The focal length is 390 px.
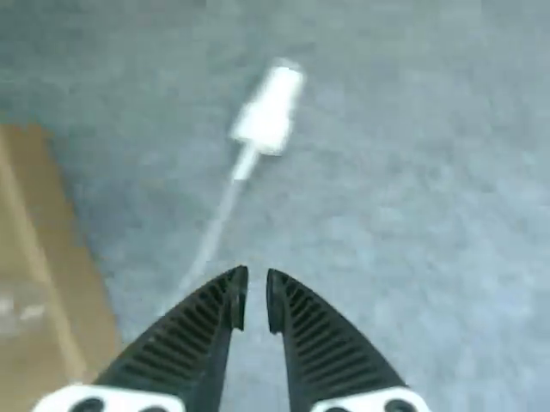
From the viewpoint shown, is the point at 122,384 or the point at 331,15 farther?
the point at 331,15

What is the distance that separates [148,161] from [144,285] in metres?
0.06

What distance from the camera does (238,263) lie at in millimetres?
192

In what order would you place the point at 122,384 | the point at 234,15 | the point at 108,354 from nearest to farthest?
the point at 122,384
the point at 108,354
the point at 234,15

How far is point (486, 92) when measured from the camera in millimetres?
192

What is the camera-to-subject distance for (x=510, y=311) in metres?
0.19

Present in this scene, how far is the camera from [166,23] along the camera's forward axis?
0.636 feet

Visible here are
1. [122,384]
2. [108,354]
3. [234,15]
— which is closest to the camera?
[122,384]

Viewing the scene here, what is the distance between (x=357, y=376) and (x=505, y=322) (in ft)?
0.46

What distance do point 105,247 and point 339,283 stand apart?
11.8cm

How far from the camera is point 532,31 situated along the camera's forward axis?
19.2 centimetres

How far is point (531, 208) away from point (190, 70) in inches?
7.15

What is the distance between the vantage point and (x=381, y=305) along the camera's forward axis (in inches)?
7.52

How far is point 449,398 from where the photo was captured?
19.1 centimetres

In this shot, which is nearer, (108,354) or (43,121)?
(108,354)

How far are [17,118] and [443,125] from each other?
0.697 feet

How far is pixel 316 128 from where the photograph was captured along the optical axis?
0.19 metres

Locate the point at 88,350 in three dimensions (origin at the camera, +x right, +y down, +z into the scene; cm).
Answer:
(-8.0, 5.9, 15.9)

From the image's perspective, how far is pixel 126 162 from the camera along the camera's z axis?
193 mm

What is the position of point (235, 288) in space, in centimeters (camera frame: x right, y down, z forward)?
(-1.4, 2.3, 10.9)

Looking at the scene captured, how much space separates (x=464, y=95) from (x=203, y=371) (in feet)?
0.58

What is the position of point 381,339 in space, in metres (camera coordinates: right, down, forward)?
(0.048, 0.066, 0.191)
